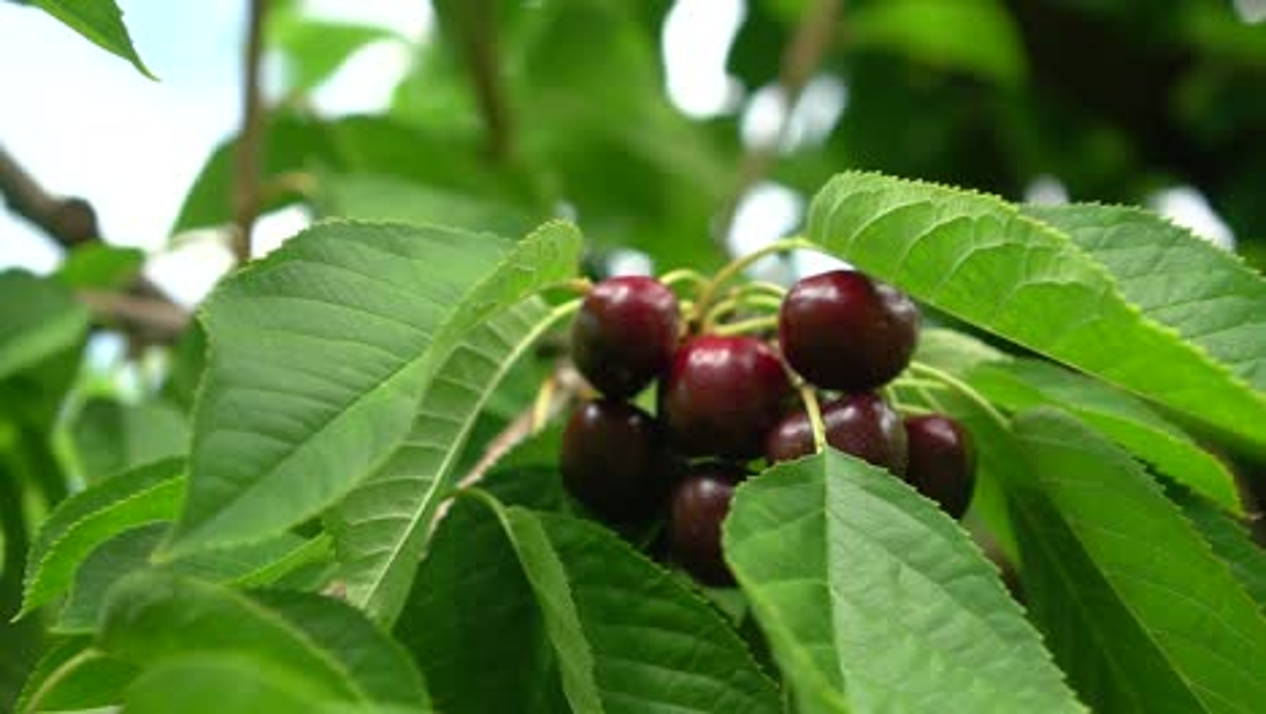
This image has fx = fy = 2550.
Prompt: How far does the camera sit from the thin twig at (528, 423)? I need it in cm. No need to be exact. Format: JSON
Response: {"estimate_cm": 49}

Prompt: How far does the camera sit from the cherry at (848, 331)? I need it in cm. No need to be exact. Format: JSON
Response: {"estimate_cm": 41}

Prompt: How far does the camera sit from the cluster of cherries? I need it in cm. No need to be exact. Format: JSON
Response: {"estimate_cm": 42}

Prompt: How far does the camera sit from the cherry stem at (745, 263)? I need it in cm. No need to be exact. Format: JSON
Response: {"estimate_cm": 45}

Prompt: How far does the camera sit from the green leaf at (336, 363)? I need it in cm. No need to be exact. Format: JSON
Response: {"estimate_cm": 37}

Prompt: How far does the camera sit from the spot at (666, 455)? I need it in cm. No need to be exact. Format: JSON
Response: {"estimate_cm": 44}

